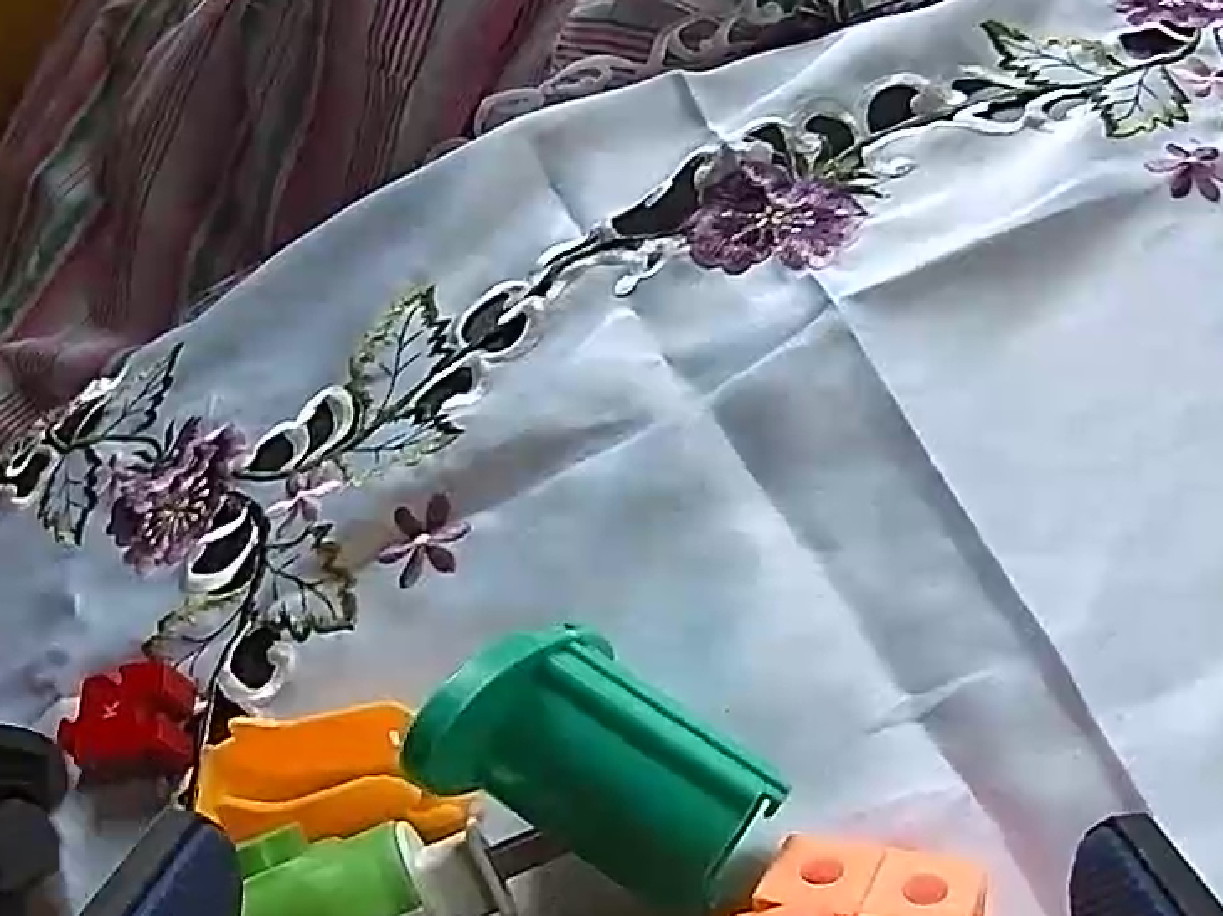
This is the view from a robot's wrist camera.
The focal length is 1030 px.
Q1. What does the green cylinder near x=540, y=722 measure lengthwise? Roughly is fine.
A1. My estimate is 0.06 meters.

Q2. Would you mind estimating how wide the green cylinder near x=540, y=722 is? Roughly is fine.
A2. I'd say 0.03 meters.

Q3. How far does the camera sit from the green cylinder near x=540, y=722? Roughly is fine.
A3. Looks like 0.19 meters.

